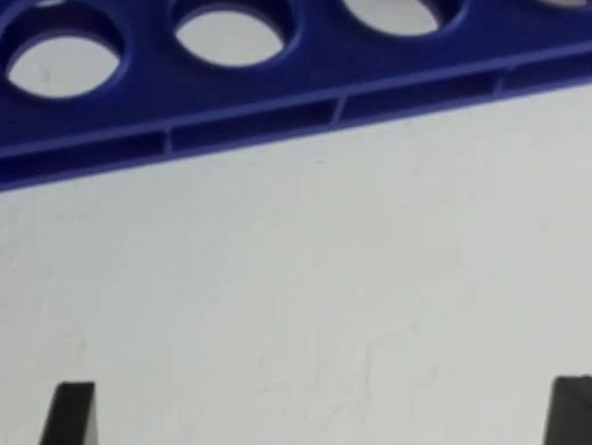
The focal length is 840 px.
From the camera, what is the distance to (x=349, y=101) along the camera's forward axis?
0.575ft

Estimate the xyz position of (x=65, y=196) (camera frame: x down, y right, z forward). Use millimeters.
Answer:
(-11, -97, 347)

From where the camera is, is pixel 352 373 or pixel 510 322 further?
pixel 510 322

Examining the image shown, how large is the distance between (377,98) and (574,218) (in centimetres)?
38.3

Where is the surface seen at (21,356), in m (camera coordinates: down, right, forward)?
(0.050, -0.104, 0.307)

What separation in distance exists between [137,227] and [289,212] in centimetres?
8.3

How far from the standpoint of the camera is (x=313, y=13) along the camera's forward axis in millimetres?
177

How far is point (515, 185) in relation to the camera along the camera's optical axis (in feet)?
1.685

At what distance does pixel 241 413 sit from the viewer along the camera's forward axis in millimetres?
352

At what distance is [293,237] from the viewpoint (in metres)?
0.408

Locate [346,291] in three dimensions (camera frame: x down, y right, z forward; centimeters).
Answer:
(3.4, 2.3, 41.2)

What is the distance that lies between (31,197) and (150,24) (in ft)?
0.618

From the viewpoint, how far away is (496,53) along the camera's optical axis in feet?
0.585

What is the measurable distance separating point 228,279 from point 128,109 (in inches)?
8.77

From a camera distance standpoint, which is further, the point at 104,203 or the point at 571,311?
the point at 571,311

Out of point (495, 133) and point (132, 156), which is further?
point (495, 133)

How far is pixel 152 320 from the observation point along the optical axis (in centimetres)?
34.6

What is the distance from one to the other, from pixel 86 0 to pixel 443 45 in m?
0.072

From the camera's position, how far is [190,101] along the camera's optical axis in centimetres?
16.3

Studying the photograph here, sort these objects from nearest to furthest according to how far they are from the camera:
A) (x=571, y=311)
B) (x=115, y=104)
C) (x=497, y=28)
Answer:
(x=115, y=104) < (x=497, y=28) < (x=571, y=311)

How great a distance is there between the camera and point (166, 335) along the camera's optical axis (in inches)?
13.69

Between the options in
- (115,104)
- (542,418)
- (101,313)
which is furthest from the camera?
(542,418)

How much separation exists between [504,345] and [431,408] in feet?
0.223
